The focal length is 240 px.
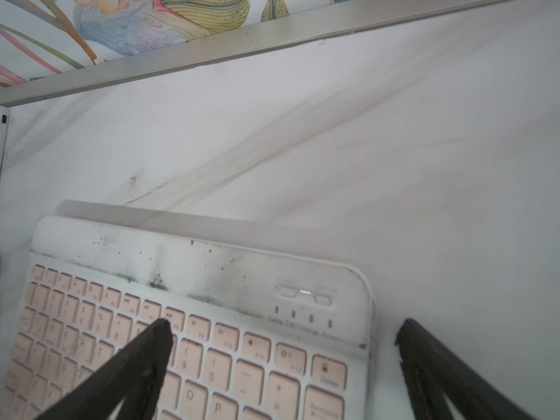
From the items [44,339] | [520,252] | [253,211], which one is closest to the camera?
[520,252]

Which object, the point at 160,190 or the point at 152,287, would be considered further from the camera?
the point at 160,190

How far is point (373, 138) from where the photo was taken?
0.371ft

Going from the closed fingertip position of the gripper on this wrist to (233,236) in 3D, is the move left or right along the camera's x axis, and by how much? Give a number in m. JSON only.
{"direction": "left", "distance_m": 0.028}

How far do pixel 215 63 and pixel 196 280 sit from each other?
135 mm

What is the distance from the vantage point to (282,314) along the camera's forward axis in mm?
108

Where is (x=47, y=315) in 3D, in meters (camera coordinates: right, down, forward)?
(-0.152, 0.064, 0.159)

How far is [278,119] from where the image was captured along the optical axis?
0.13 metres

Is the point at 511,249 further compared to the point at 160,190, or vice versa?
the point at 160,190

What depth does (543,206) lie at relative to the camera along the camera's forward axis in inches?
3.45

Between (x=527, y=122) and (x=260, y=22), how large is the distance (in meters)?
0.17

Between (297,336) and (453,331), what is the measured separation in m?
0.06

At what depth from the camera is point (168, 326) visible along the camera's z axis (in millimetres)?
99

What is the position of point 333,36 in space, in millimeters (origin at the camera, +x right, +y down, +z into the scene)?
(31, -93, 131)

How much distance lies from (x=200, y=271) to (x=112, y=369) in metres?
0.06

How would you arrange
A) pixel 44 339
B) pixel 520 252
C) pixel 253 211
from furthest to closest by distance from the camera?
pixel 44 339, pixel 253 211, pixel 520 252

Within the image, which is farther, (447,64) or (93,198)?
(93,198)

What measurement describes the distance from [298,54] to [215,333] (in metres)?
0.15

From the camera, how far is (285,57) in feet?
0.45

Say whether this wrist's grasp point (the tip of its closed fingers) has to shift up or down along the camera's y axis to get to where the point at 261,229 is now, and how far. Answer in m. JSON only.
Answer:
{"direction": "up", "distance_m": 0.038}

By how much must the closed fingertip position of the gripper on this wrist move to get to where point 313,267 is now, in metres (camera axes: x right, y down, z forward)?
(0.013, -0.023, 0.009)

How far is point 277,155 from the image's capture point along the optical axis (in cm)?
13.0

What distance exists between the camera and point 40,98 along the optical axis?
0.24m

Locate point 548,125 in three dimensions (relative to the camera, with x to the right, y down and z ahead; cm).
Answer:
(10.7, -3.1, 9.0)

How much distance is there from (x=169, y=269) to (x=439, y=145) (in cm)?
14.6

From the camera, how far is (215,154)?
0.477 feet

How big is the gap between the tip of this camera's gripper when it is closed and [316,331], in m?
0.01
